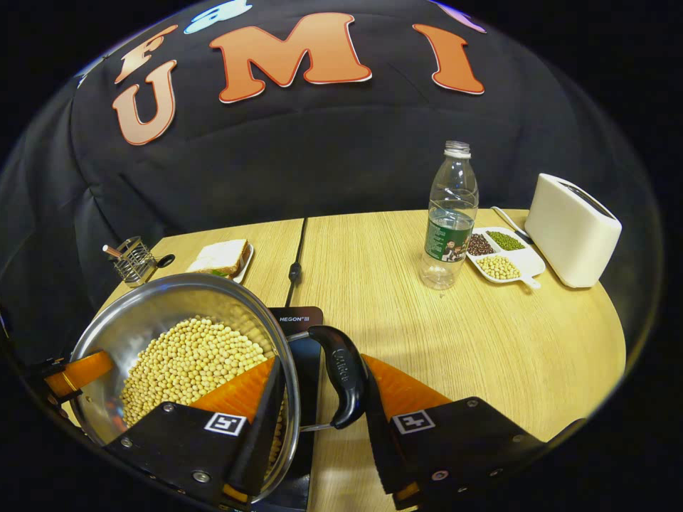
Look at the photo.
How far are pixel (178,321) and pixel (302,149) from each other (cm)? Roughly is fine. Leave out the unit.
50
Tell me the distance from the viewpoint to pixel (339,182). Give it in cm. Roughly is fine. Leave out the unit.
57
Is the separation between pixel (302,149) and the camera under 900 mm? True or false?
True
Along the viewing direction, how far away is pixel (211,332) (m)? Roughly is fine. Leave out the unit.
0.18
